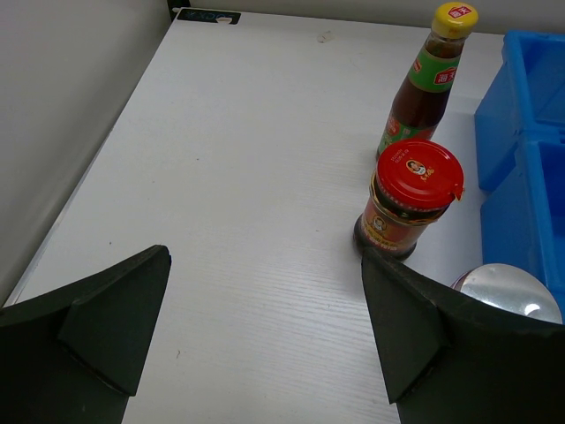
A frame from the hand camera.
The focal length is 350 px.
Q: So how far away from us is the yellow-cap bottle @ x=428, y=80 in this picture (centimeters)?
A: 31.5
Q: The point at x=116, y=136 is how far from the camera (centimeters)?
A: 47.9
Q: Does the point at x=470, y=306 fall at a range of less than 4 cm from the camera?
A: no
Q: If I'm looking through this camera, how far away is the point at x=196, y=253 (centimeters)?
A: 38.7
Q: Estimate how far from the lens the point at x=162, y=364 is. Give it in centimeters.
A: 33.2
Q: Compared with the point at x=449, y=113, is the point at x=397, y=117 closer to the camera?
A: yes
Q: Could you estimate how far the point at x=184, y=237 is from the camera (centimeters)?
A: 39.8
